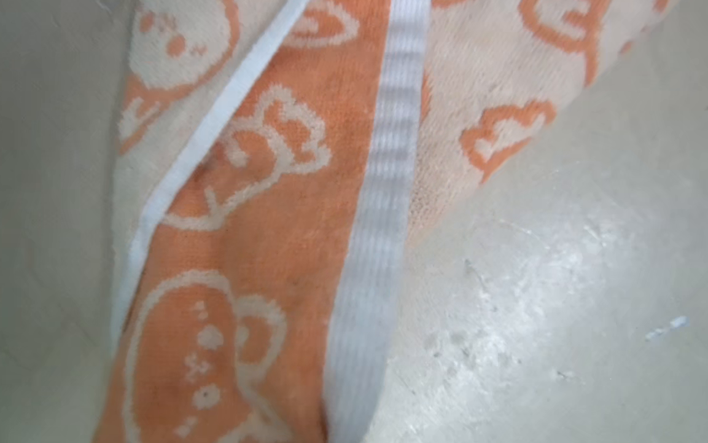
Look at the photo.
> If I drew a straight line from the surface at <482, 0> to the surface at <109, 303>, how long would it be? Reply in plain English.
The actual distance between the surface at <482, 0> and the surface at <109, 303> is close to 0.169 metres.
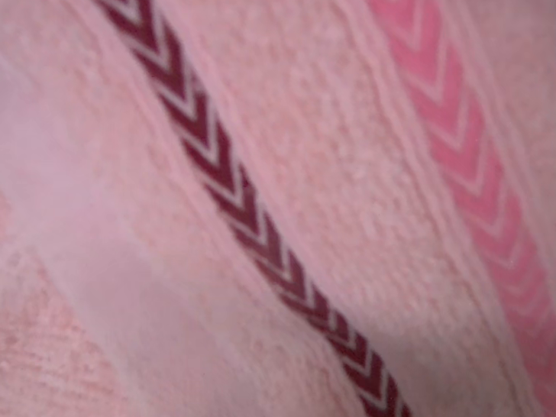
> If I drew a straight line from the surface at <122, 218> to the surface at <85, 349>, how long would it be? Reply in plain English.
The actual distance between the surface at <122, 218> and the surface at <85, 349> is close to 0.028 metres.
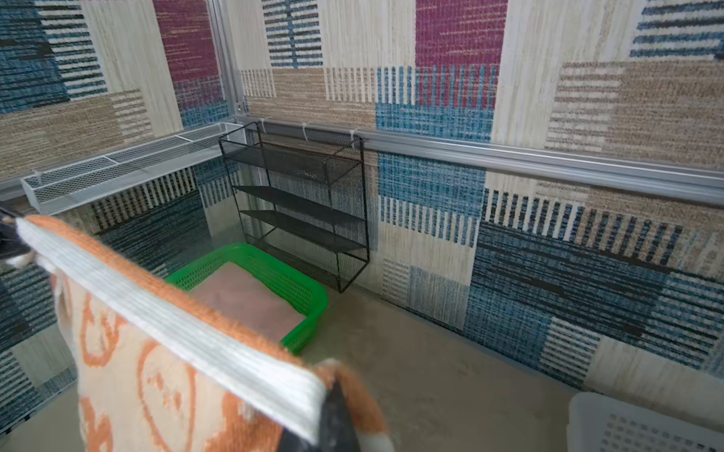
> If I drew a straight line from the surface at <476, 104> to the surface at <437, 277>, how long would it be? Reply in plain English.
The actual distance between the surface at <476, 104> and the surface at <437, 277> is close to 0.349 metres.
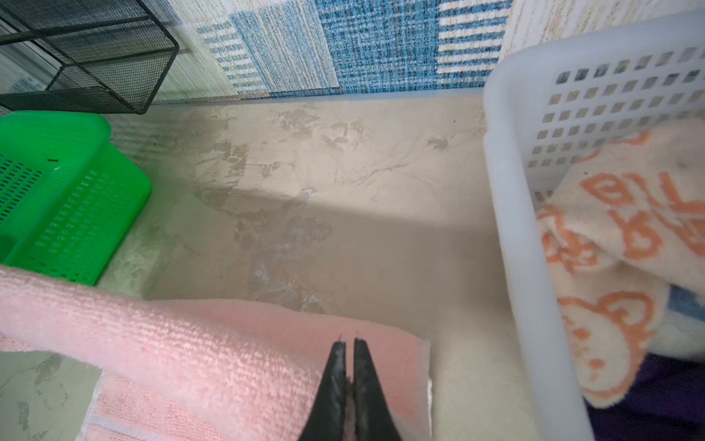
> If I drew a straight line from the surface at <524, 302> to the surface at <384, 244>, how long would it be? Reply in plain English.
The actual distance between the surface at <524, 302> and the surface at <384, 244> is close to 0.146 metres.
